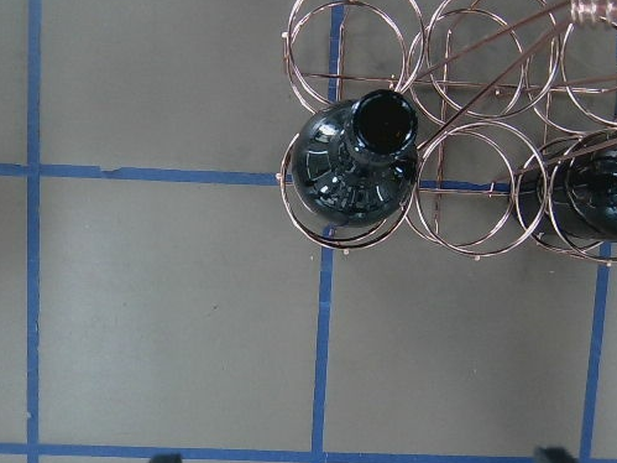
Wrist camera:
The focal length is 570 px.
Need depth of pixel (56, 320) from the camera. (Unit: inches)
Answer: 19.0 in
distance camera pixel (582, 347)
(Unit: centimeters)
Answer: 49.1 cm
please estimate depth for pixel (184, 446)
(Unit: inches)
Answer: 19.4 in
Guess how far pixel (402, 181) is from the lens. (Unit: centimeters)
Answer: 31.1 cm
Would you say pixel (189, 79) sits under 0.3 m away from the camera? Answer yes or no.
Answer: no
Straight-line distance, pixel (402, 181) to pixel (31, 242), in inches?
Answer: 12.9 in
